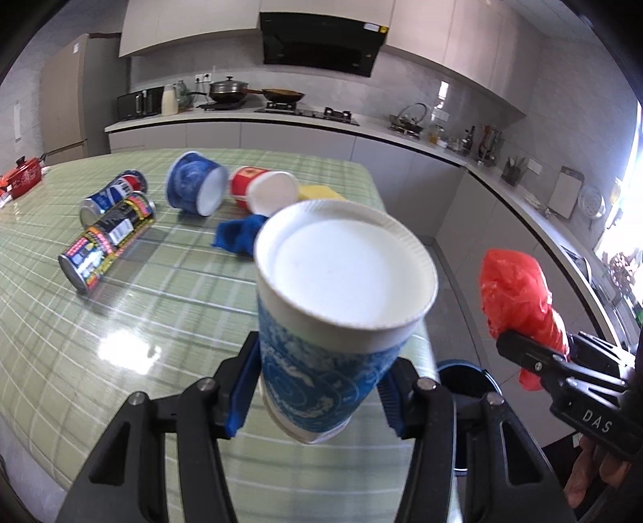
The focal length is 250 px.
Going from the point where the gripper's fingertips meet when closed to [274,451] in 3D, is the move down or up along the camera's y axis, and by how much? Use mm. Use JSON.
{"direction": "down", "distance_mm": 78}

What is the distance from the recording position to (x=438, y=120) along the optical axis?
164.8 centimetres

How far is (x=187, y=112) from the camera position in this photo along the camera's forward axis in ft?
4.403

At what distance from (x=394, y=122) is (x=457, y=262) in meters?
1.157

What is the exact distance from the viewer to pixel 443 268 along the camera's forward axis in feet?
5.654

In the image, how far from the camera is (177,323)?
7.08 inches

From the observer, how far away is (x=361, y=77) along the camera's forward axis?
4.881 ft

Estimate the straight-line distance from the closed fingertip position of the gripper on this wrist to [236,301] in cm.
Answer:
10.3

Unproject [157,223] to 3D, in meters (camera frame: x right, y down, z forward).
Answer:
(-0.209, -0.067, 0.273)

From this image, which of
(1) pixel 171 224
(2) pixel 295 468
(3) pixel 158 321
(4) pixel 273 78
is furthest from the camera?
(4) pixel 273 78

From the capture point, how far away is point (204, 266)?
23.2 cm

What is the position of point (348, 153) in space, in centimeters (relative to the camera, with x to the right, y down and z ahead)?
(22.2, -79.7, 148.4)

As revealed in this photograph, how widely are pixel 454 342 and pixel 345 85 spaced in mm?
2038

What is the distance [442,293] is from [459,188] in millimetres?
799

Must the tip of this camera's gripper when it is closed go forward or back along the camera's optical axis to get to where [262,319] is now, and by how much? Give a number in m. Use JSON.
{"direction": "back", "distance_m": 0.060}

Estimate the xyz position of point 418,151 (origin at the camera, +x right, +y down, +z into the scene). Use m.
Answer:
(0.714, -0.840, 1.433)

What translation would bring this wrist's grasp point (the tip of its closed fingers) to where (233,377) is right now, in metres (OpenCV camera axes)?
(-0.029, 0.002, -0.052)

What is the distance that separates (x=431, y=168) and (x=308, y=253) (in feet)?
5.899

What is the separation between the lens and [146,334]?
16.5cm

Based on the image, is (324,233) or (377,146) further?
(377,146)

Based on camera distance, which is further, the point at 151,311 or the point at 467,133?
the point at 467,133

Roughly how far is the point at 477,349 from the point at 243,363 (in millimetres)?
1562

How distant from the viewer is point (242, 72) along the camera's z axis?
1.470 meters

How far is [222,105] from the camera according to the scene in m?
1.406

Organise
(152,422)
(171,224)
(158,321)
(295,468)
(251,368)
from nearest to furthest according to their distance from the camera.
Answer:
(152,422) < (251,368) < (295,468) < (158,321) < (171,224)

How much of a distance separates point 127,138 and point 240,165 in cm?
187.4

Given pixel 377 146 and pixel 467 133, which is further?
pixel 467 133
